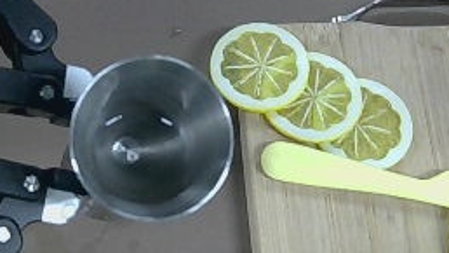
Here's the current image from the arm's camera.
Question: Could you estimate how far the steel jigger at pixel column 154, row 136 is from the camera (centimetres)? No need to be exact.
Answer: 26 centimetres

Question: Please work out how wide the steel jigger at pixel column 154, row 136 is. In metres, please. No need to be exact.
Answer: 0.05 metres

